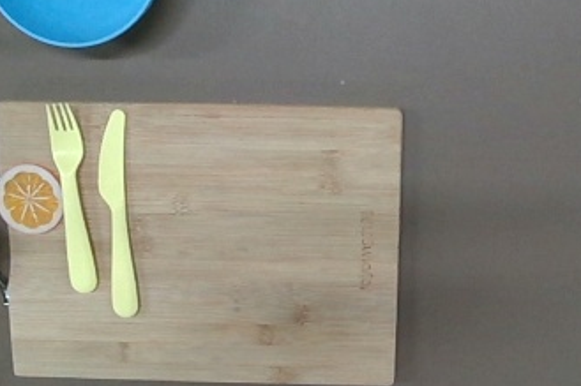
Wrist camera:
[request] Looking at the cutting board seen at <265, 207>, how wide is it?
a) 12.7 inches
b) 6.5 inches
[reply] a)
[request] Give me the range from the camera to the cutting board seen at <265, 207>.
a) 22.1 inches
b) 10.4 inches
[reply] a)
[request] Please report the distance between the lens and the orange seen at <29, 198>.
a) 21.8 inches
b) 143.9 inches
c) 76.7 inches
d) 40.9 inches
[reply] a)
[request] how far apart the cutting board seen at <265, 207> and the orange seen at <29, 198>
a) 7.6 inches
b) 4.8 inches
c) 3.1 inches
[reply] a)
